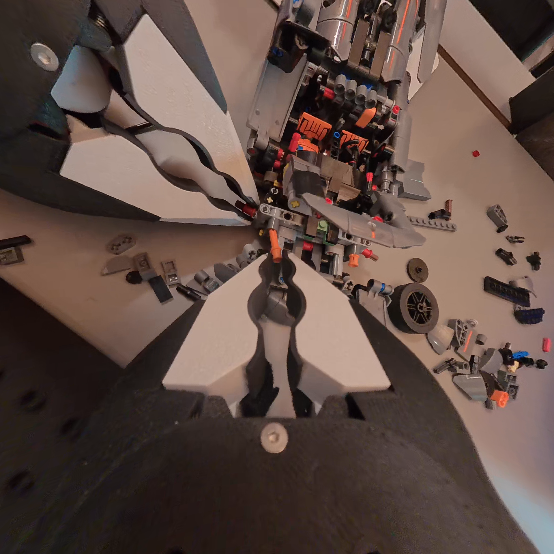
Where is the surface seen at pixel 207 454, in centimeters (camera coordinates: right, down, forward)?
(-1.4, 3.6, 4.7)

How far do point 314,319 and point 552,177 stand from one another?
48.5 cm

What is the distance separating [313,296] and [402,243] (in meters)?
0.053

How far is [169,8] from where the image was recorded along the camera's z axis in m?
0.081

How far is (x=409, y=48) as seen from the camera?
0.167m

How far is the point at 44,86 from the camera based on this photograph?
0.238ft

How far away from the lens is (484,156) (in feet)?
0.968

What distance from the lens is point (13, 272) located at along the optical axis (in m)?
0.128

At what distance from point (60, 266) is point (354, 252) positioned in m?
0.186

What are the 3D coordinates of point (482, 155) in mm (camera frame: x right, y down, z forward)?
(259, -154, 294)

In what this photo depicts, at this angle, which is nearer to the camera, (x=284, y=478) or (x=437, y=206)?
(x=284, y=478)

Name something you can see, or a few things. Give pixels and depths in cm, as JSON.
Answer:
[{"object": "orange pin", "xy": [274, 244], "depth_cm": 14.8}]

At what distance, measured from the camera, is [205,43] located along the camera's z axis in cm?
19.9

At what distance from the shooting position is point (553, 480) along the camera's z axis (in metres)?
0.218

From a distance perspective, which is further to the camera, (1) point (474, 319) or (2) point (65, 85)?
(1) point (474, 319)

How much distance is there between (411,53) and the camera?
17.4cm

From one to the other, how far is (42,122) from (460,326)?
29.9cm
